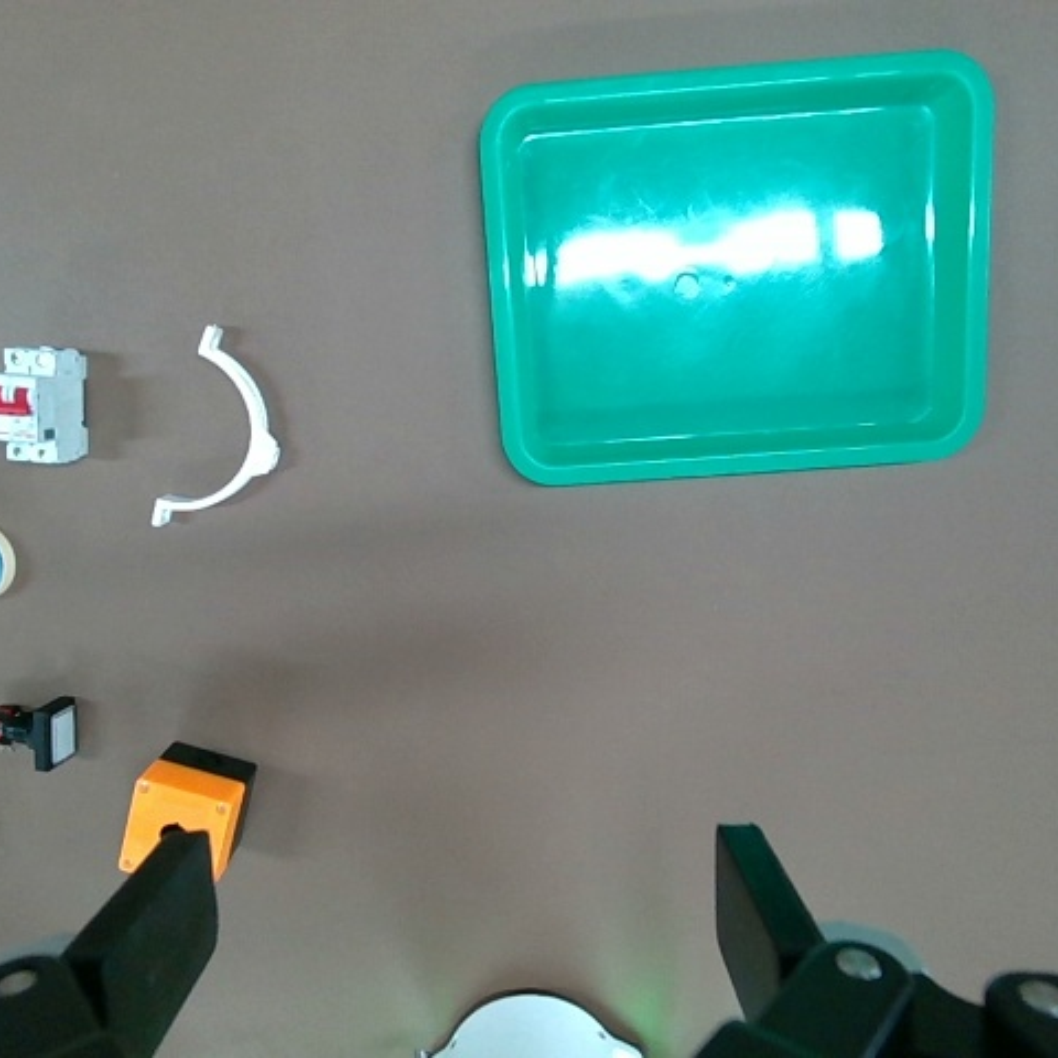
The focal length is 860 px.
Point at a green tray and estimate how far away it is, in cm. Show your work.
Position in the image: (739, 258)
Edge pixels: (489, 287), (986, 252)
Apparent size = sqrt((986 - 489)^2 + (287 - 252)^2) = 498 px
Actual size: about 33.1 cm
Distance from the camera = focal length * actual size / apparent size = 860 * 33.1 / 498 = 57.2 cm
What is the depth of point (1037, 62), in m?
0.56
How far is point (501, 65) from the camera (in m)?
0.57
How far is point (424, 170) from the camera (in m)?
0.59
